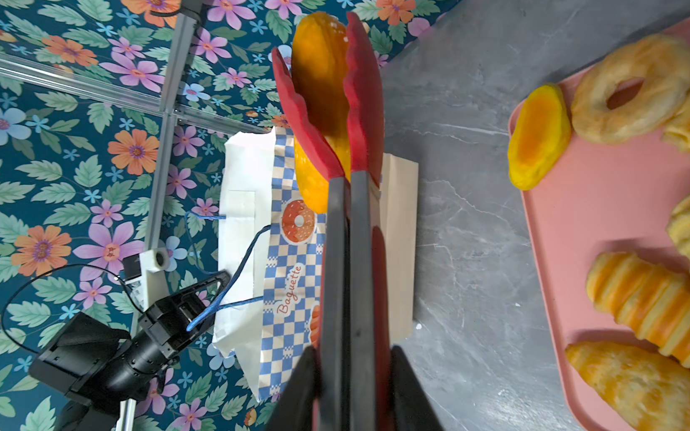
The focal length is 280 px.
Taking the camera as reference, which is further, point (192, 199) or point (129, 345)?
point (192, 199)

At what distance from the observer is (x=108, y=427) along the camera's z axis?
367mm

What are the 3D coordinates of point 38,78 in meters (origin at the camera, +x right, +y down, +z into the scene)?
(-0.710, -0.298, 0.654)

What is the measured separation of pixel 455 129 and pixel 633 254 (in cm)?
28.5

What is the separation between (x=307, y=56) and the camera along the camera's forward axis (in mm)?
119

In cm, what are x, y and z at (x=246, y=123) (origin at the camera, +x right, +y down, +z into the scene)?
(-32.3, -28.6, 92.2)

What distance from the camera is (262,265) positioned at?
0.426 m

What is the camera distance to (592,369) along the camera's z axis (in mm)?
285

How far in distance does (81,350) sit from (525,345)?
0.555m

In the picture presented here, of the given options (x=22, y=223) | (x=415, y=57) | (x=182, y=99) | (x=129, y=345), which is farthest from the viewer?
(x=182, y=99)

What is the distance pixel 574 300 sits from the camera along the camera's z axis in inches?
12.86

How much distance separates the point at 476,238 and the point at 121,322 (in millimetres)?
819

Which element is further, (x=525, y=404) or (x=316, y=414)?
(x=525, y=404)

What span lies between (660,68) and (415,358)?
18.78 inches

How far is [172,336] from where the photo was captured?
37.7cm

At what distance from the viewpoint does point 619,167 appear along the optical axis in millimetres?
301

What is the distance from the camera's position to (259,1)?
516 mm

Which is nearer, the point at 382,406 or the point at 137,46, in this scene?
the point at 382,406

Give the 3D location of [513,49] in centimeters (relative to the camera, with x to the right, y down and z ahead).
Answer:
(25.5, -23.7, 40.7)

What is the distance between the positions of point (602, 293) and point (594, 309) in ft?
0.149

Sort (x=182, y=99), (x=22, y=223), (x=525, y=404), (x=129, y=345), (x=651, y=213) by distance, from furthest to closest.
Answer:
(x=182, y=99)
(x=22, y=223)
(x=129, y=345)
(x=525, y=404)
(x=651, y=213)

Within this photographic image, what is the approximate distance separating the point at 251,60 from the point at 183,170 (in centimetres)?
38.3

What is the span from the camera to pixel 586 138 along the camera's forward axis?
11.86 inches
